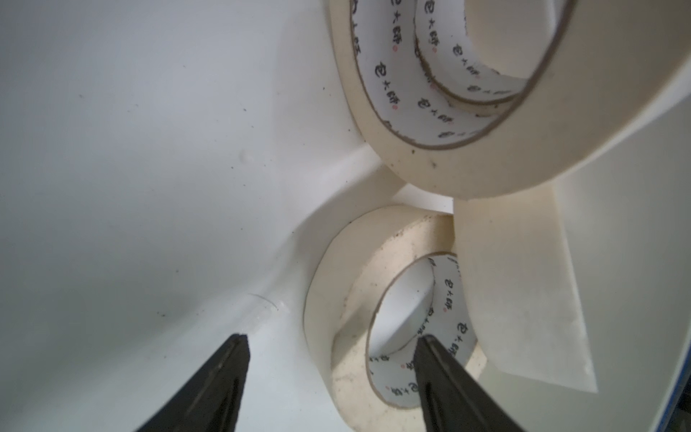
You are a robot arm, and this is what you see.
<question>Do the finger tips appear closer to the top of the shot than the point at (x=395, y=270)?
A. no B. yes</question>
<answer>A</answer>
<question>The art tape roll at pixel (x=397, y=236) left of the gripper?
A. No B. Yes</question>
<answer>A</answer>
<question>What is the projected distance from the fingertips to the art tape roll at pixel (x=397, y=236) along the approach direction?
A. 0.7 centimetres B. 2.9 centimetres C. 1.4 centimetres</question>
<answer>B</answer>
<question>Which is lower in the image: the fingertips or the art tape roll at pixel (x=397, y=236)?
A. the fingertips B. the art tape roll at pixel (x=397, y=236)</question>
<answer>A</answer>
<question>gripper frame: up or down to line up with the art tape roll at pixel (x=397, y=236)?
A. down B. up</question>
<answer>B</answer>
